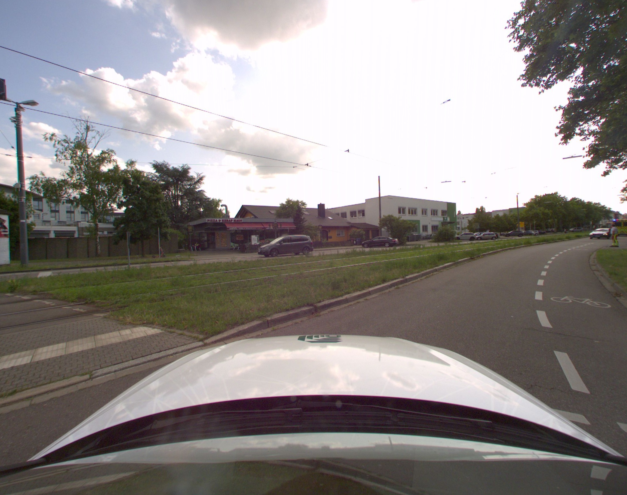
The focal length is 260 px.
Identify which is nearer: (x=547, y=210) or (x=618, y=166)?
(x=618, y=166)

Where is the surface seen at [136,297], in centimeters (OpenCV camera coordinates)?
(-453, 126, 686)

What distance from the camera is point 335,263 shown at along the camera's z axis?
14.2 metres

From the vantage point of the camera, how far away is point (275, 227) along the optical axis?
32.6 meters

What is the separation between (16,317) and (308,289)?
243 inches

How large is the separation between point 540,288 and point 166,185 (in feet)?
195

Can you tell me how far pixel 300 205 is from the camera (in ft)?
130

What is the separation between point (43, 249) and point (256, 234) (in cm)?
2259

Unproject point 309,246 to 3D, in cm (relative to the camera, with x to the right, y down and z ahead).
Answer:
(-40, -12, 2326)

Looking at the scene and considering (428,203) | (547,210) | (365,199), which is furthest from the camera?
(547,210)

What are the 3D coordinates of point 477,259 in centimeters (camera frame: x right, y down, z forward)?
(832, 60, 1333)

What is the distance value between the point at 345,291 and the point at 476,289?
344 cm

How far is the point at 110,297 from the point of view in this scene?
23.0 feet

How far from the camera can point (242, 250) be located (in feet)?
99.8

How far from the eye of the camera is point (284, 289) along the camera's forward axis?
22.5ft

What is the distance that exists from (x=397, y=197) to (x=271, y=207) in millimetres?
25783

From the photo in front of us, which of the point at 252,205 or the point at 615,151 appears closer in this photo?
the point at 615,151

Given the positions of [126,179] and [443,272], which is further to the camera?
[126,179]

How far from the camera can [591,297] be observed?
5933mm

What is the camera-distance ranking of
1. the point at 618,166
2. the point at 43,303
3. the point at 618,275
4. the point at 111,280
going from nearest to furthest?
the point at 43,303, the point at 618,275, the point at 111,280, the point at 618,166

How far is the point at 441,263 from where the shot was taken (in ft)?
36.2

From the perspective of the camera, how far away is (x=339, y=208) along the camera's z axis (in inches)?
2533

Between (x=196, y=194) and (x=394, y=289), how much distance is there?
58377mm
